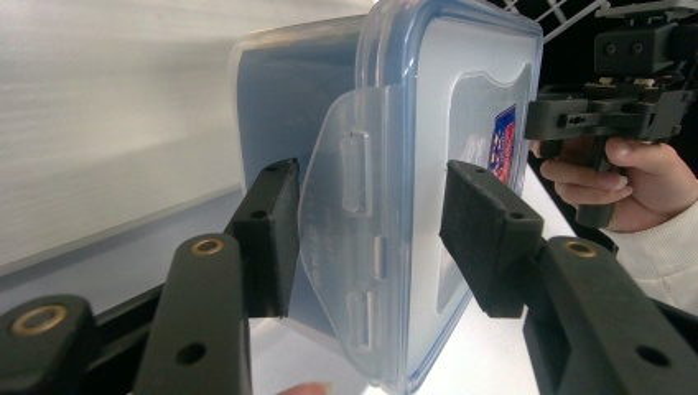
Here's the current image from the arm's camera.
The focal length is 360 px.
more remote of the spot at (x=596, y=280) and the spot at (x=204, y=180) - The spot at (x=204, y=180).
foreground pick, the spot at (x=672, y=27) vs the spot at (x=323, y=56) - The spot at (x=323, y=56).
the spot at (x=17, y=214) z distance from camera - 11.6 centimetres.
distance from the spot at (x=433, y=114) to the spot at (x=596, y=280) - 7.3 centimetres.
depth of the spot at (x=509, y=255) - 8.0 centimetres.
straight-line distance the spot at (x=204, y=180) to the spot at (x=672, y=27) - 29.9 centimetres.
